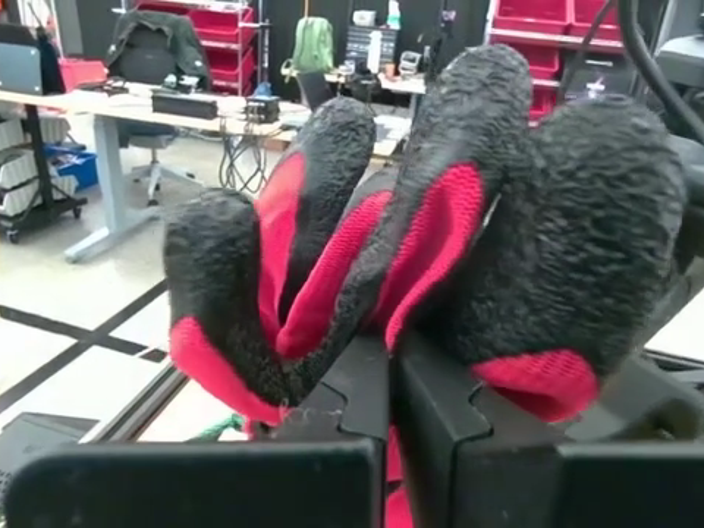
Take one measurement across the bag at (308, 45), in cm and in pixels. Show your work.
Actual size ≈ 27.6 cm
Endpoints: (295, 45), (333, 45)
Size in pixels = 333 − 295 = 38 px
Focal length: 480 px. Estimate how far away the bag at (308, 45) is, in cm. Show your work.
Depth = focal length × actual size / size in pixels = 480 × 27.6 / 38 = 348.6 cm
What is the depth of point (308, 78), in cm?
205.2
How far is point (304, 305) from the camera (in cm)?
10.6
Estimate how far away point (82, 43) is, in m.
3.950
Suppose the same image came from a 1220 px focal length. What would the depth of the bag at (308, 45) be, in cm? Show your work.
Depth = focal length × actual size / size in pixels = 1220 × 27.6 / 38 = 886.1 cm
